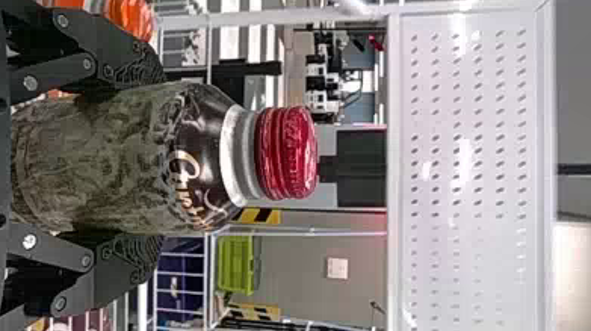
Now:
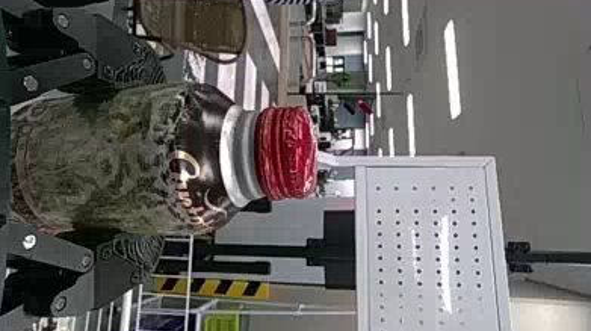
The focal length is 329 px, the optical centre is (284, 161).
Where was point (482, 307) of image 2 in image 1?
[523, 159]
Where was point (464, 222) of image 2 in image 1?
[510, 70]
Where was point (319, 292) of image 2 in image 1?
[332, 216]
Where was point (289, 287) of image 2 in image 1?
[300, 213]
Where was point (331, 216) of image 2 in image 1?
[344, 135]
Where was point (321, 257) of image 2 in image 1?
[334, 174]
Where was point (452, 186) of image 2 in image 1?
[498, 31]
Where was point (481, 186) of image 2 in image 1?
[532, 30]
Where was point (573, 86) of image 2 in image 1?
out of view
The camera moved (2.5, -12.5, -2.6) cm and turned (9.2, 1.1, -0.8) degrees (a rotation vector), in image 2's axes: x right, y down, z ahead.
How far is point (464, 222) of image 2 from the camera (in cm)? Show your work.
Match in image 1: (510, 70)
Lens distortion: small
Corrected for the turn = (510, 70) rotated by (-9.2, -1.1, 0.8) degrees = (495, 129)
Parallax in y = 129 − 222 = -93 px
Pixels from centre = 129 − 161 = -32 px
Depth = (focal length × move down − pixels from centre × move ahead) ÷ parallax = (329 × (-12.5) − (-32) × (-2.6)) ÷ (-93) = (-4112.5 − 83.2) ÷ (-93) = -4195.7 ÷ (-93) = 45.1 cm
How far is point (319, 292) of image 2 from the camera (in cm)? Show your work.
Match in image 1: (332, 216)
Lens distortion: small
Corrected for the turn = (332, 216) rotated by (-9.2, -1.1, 0.8) degrees = (326, 273)
Parallax in y = 273 − 292 = -19 px
Pixels from centre = 273 − 161 = 112 px
Depth = (focal length × move down − pixels from centre × move ahead) ÷ parallax = (329 × (-12.5) − 112 × (-2.6)) ÷ (-19) = (-4112.5 − (-291.2)) ÷ (-19) = -3821.3 ÷ (-19) = 201.1 cm
